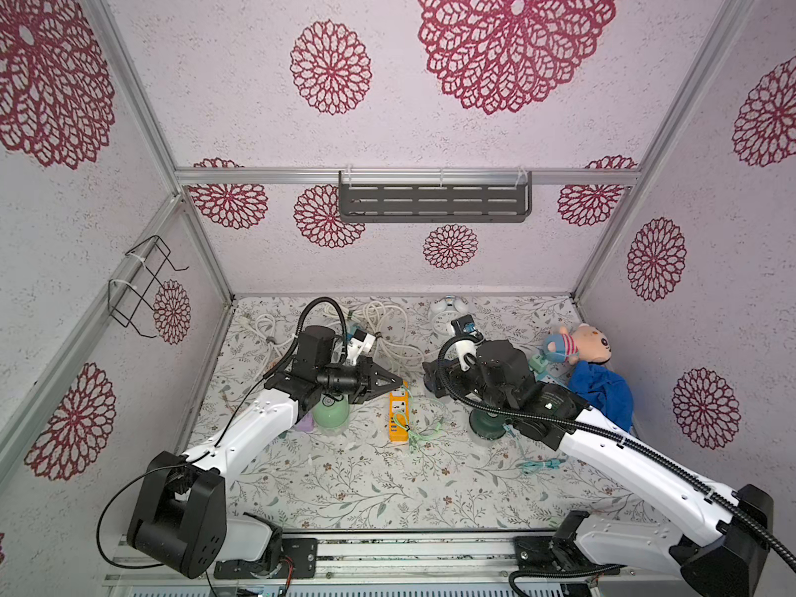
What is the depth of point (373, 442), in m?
0.92
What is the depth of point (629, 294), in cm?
102.8
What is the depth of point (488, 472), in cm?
87.4
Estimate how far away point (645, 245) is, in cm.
97.7
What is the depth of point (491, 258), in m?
1.18
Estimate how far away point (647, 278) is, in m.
0.97
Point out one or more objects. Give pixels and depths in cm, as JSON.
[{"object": "black wire rack", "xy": [135, 299], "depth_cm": 77.5}, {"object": "pig plush toy", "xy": [587, 345], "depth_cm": 101.4}]
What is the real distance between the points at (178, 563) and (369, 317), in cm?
80.2
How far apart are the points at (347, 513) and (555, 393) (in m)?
0.54
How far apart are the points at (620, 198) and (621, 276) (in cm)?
21.6
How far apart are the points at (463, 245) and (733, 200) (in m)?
0.61
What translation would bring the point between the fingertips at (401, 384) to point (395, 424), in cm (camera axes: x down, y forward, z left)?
11.8, 14.2, 0.9
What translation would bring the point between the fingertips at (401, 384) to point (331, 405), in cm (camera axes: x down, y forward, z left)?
6.3, 9.9, 15.8
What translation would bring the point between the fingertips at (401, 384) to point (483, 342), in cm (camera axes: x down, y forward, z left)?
-9.0, -14.4, -13.3
